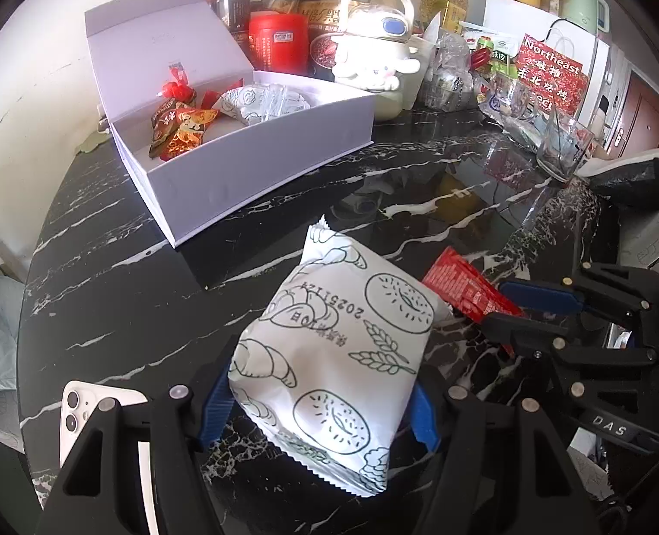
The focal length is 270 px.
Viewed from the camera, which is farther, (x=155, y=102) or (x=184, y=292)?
(x=155, y=102)

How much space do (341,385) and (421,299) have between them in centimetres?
4.3

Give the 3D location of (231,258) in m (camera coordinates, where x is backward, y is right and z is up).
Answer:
(-0.159, -0.061, 0.006)

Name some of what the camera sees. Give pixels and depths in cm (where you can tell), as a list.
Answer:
- red sign (550, 74)
- clear-wrapped pastry (263, 104)
- white bread packet (334, 337): 8.4 cm

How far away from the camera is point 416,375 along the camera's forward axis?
82mm

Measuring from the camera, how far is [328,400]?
0.077m

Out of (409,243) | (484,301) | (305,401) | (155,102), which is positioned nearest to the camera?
(305,401)

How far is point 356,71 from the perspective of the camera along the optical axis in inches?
9.49

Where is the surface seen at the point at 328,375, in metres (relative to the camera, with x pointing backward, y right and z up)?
(-0.079, 0.000, -0.034)

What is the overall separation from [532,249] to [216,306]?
0.819 ft

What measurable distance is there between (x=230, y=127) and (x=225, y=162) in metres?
0.172

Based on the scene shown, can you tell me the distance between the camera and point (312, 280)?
3.80 inches

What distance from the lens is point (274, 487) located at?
0.273ft

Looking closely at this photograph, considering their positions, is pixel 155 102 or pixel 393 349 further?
pixel 155 102

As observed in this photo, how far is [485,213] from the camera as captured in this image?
207 mm

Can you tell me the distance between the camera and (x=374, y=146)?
265mm

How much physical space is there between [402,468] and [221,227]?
18.2cm

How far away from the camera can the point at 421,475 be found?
88 mm
